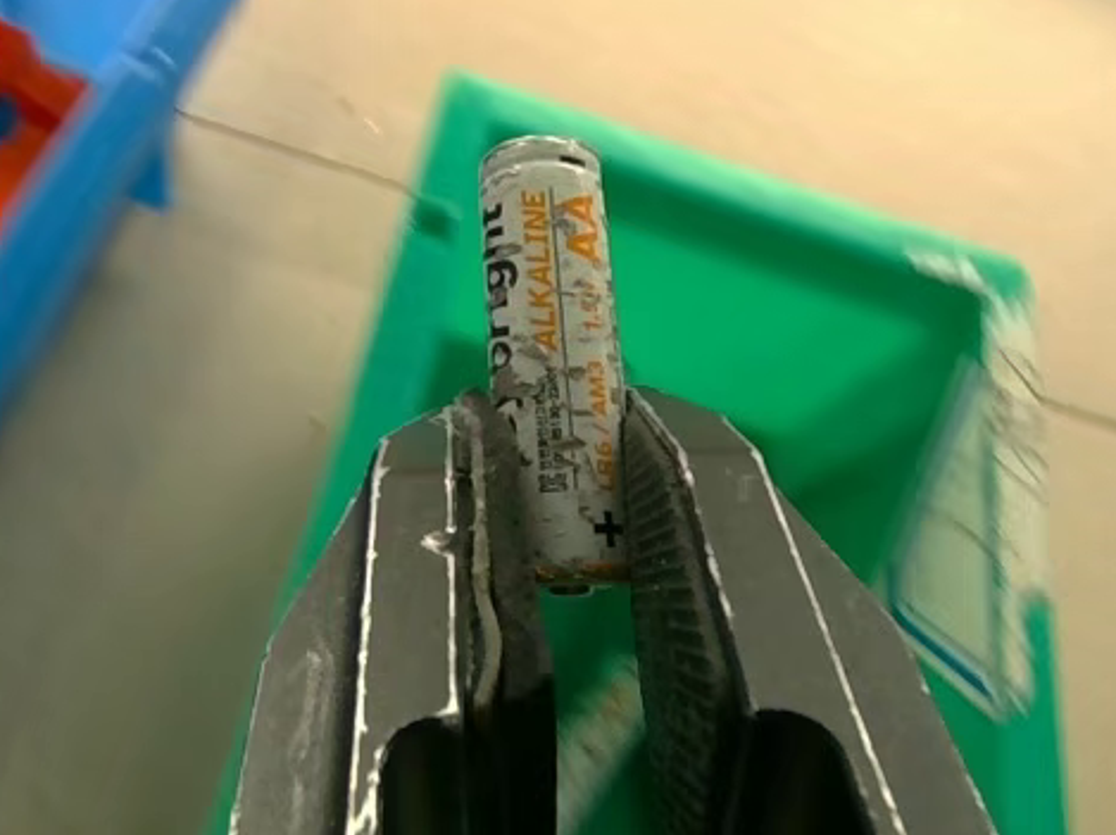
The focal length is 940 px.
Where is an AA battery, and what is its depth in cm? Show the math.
Location: (550, 343)
Edges: (530, 135), (580, 591)
Span in pixels = √((580 − 530)² + (591 − 135)²) = 459 px
True span ≈ 4.9 cm
Distance from the camera = focal length × true span / span in pixels = 940 × 4.9 / 459 = 10.0 cm
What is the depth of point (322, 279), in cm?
22.7
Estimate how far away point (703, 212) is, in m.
0.163
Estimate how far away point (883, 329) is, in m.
0.177
